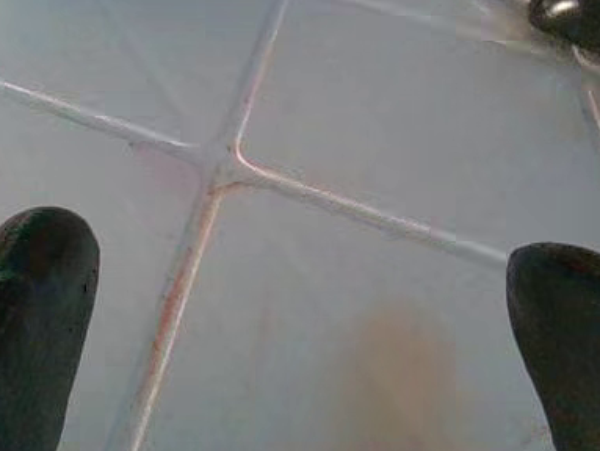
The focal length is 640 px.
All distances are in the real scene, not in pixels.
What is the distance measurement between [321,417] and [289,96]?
0.101 m

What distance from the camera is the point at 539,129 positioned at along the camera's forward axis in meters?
0.196

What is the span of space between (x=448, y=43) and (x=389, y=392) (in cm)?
14.2

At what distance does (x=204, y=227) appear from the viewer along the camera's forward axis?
147 millimetres

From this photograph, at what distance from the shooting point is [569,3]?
0.733 feet

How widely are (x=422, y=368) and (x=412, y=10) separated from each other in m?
0.153

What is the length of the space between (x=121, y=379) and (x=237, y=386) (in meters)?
0.022

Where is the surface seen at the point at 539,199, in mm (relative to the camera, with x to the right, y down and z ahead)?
(64, -7, 173)

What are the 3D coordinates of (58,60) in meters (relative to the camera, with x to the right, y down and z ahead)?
(-0.071, -0.049, 0.182)

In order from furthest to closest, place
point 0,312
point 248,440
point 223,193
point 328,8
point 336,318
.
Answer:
1. point 328,8
2. point 223,193
3. point 336,318
4. point 248,440
5. point 0,312

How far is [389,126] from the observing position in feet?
0.606

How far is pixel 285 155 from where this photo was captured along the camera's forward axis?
0.169 metres

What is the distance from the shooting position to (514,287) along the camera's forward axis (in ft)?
0.330

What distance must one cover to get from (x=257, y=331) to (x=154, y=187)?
0.047 meters

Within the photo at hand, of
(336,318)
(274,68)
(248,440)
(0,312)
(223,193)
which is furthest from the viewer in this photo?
(274,68)

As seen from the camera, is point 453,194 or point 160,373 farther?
point 453,194

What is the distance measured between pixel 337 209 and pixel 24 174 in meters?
0.077

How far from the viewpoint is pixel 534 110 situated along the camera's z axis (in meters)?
0.202

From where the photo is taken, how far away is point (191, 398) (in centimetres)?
11.8

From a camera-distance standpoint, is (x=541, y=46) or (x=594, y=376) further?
(x=541, y=46)

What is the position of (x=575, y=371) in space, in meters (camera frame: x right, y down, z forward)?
(0.035, 0.019, 0.084)

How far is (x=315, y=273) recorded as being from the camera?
0.143 m
